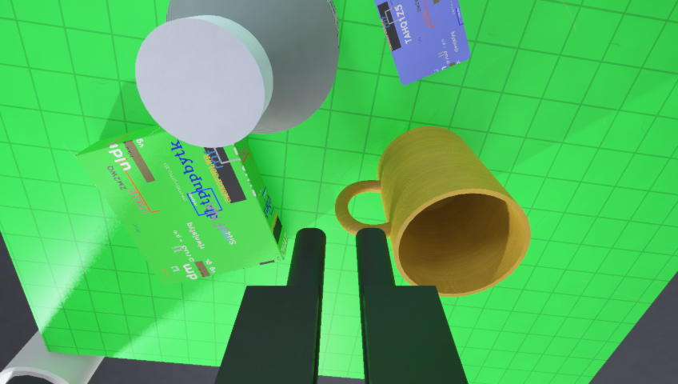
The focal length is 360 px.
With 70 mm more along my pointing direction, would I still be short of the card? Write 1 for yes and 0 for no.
1

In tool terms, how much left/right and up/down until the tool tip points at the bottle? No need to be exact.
25 mm to the left; 77 mm up

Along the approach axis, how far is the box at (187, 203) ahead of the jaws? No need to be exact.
123 mm

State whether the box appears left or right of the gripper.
Left

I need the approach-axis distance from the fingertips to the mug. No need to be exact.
119 mm

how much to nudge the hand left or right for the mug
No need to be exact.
92 mm to the right

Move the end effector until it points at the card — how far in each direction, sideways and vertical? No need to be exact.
60 mm to the right; 69 mm up

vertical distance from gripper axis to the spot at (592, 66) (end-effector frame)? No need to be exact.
47 mm up

